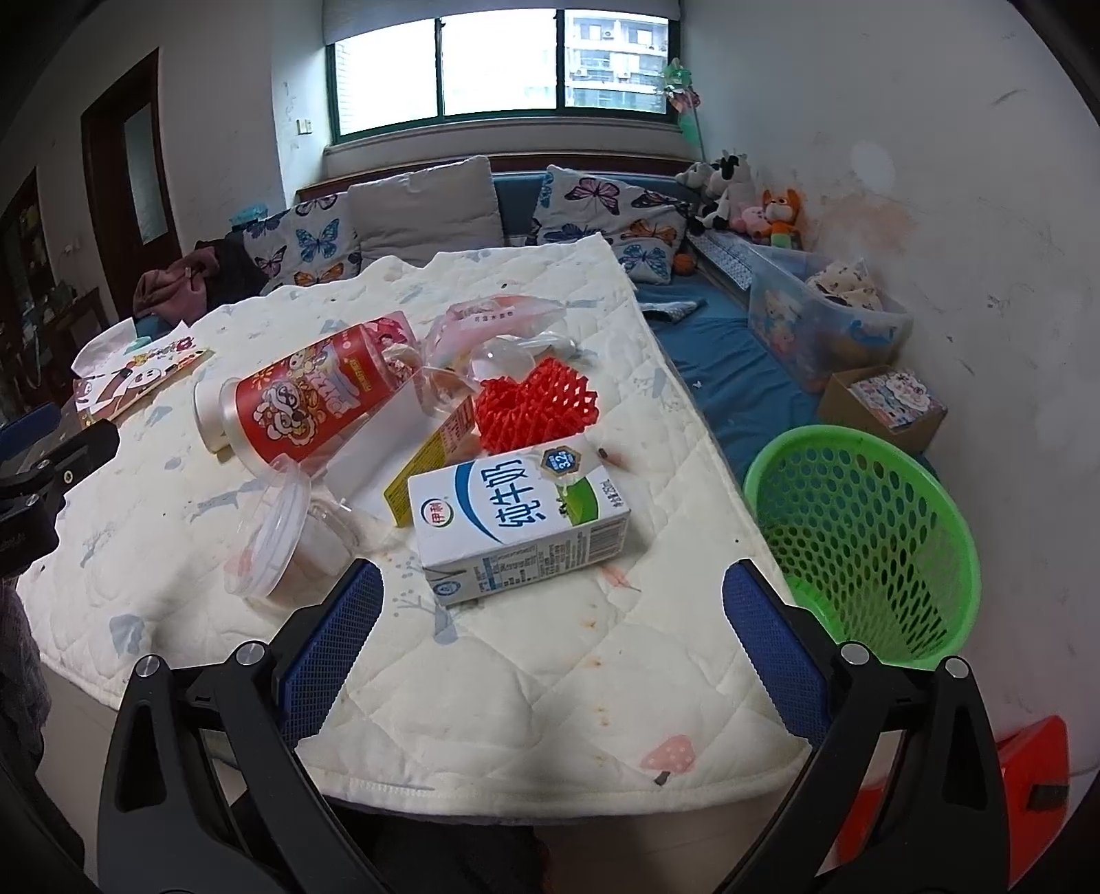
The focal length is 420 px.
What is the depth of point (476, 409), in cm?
27.8
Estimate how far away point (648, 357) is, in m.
0.402
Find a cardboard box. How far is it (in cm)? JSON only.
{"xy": [521, 516], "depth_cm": 20.6}
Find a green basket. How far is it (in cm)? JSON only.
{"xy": [872, 547], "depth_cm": 38.4}
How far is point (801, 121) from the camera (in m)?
0.924
